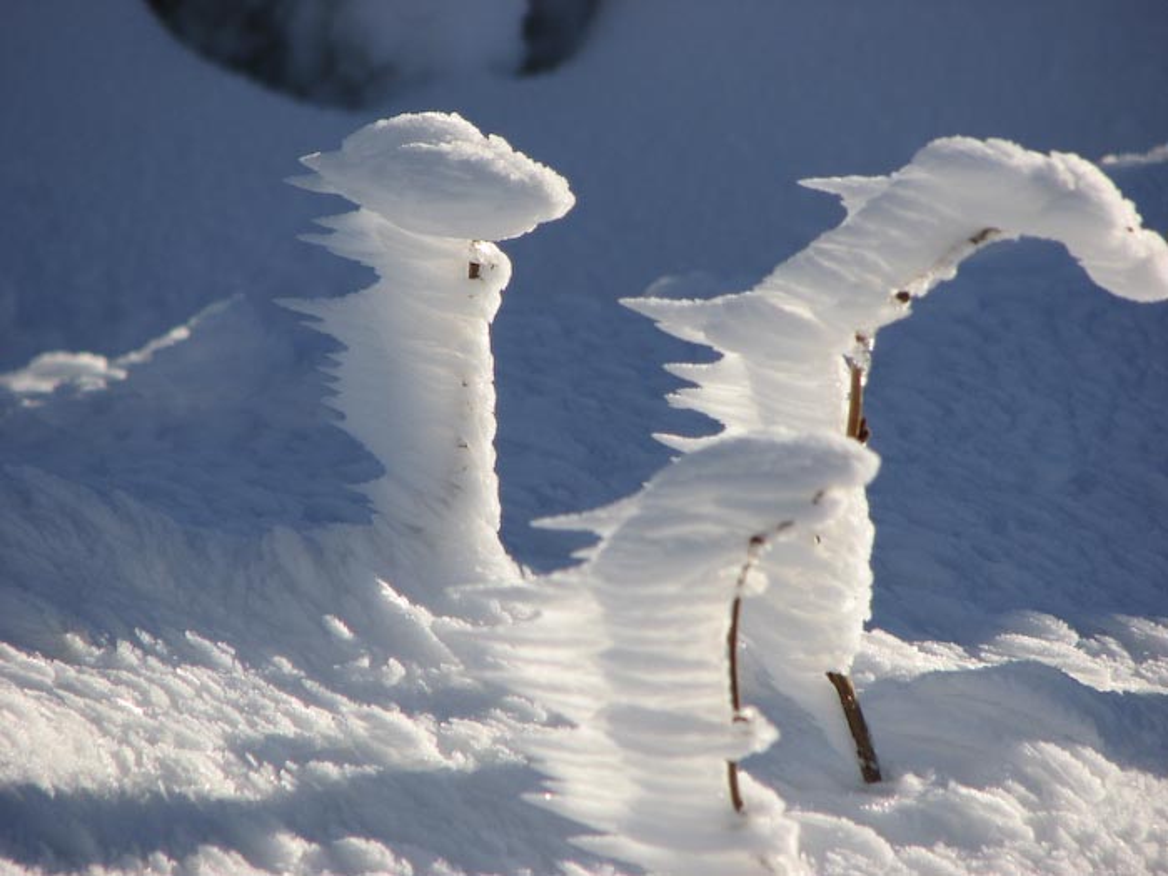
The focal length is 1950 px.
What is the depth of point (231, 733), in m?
0.949
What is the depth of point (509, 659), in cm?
79.5
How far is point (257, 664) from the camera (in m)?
1.024
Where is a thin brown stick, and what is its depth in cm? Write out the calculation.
Pixel: (733, 648)
Edge pixels: (736, 811), (756, 534)
Apparent size = √((756 - 736)² + (811 - 534)²) = 278 px
Actual size ≈ 11.0 cm
Depth = focal length · actual size / apparent size = 1950 · 11.0 / 278 = 77.2 cm
